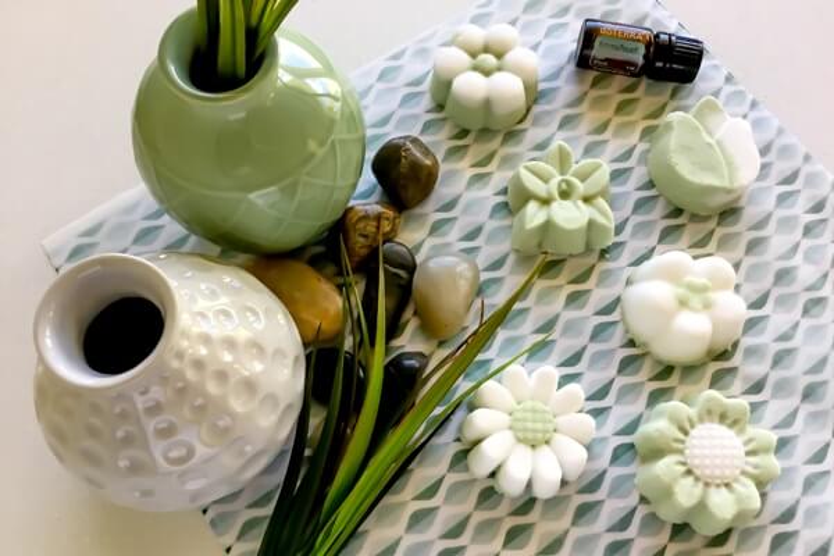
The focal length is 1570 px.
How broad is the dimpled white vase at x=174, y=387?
Roughly 10.2 cm.
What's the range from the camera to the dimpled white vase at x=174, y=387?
59.0 cm from the camera.
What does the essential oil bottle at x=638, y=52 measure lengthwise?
Looks like 5.8 cm.
